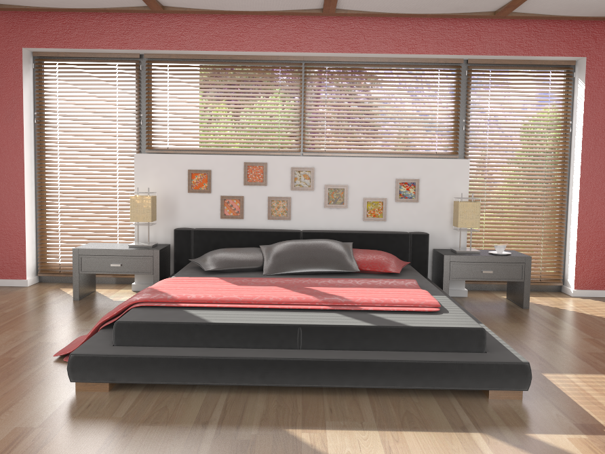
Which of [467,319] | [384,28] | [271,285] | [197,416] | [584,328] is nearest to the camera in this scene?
[197,416]

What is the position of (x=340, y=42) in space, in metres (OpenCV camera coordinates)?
(0.33, -1.60, 5.20)

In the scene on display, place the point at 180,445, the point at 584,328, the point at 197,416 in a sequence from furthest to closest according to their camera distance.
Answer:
the point at 584,328, the point at 197,416, the point at 180,445

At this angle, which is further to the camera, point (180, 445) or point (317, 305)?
point (317, 305)

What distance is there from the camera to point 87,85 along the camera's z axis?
17.9ft

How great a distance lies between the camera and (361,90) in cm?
547

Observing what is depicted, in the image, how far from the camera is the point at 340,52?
5.21 m

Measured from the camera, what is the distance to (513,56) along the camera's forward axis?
17.2 ft

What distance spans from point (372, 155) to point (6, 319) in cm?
324

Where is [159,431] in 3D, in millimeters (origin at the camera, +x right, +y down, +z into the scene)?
(-582, 831, 2446)

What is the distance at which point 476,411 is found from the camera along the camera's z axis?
272 cm

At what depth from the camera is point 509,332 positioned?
4121 mm

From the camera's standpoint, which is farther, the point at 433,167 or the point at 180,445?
the point at 433,167

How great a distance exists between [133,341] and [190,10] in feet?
9.87

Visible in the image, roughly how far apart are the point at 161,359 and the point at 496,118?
3894mm

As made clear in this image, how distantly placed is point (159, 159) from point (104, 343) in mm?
2468

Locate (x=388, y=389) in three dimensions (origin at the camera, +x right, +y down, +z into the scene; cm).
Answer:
(42, 80, 298)

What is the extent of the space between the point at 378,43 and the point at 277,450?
3.86 metres

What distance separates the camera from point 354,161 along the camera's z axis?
5.19m

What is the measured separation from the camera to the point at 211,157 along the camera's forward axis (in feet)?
17.0

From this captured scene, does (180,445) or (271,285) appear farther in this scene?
(271,285)

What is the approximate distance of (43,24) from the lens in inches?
204

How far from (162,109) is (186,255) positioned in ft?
4.52
